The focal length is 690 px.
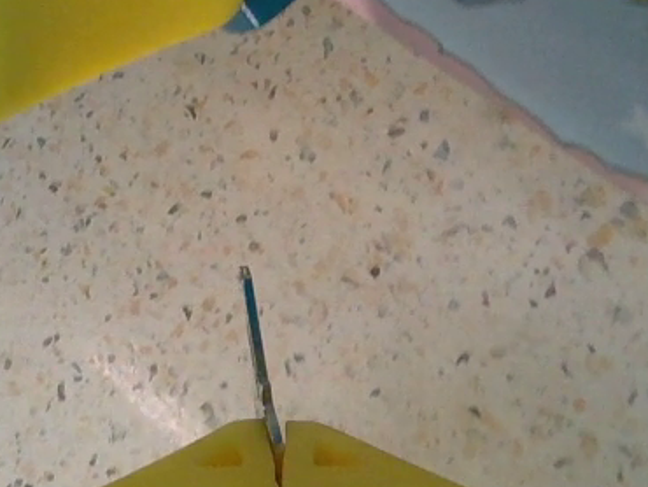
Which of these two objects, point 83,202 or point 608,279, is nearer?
point 608,279

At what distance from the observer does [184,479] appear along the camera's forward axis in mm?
75

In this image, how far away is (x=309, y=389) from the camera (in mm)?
132

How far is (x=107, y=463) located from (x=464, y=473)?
0.242 ft

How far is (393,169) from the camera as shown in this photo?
0.432 ft

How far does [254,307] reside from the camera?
13.5 centimetres

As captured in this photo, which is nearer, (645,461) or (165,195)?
(645,461)

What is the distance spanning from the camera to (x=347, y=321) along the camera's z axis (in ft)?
0.431

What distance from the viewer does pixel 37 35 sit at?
5.9 centimetres

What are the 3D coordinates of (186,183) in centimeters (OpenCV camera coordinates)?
(-3.0, -1.3, 14.6)

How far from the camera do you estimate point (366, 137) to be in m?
0.134

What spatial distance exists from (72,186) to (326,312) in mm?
69

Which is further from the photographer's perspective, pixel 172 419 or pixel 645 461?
pixel 172 419

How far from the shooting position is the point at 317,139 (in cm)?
13.8

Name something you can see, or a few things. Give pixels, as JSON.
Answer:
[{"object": "key", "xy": [256, 342]}]

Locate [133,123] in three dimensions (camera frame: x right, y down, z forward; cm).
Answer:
(-4.3, -2.7, 15.3)

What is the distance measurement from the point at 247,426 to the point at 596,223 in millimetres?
69
